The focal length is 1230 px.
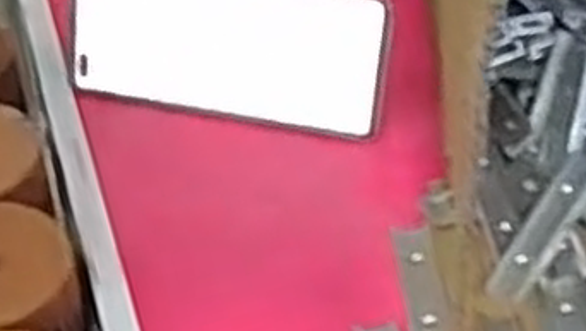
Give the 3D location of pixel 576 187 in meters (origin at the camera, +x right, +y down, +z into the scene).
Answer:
(0.126, 0.010, 0.543)

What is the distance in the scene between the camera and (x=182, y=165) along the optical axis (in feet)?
2.03

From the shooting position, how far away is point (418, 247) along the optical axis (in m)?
0.56

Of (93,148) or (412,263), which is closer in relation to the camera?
(412,263)

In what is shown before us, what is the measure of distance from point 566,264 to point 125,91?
250 millimetres

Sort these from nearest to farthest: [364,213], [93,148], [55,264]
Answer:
[55,264] < [364,213] < [93,148]

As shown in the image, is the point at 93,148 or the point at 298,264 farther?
the point at 93,148

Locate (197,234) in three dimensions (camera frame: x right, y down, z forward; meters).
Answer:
(-0.044, 0.032, 0.574)

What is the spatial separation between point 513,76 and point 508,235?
3.78 inches

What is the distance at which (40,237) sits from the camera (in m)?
0.53

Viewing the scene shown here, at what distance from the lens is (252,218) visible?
22.77 inches

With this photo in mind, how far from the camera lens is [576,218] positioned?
53.6cm

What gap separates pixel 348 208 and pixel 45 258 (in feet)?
0.47

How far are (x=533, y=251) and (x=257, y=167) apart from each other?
0.482ft

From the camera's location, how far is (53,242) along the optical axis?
1.720ft

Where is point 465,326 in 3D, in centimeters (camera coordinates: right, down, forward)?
(7.4, 6.9, 52.3)

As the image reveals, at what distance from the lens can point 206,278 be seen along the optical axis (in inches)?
21.66

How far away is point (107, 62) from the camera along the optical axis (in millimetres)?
642

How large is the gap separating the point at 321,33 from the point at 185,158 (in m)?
0.09

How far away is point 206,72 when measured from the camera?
24.94 inches

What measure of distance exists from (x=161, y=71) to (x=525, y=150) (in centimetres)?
19.2

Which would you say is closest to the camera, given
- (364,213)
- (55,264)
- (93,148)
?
(55,264)

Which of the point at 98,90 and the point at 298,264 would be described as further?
the point at 98,90
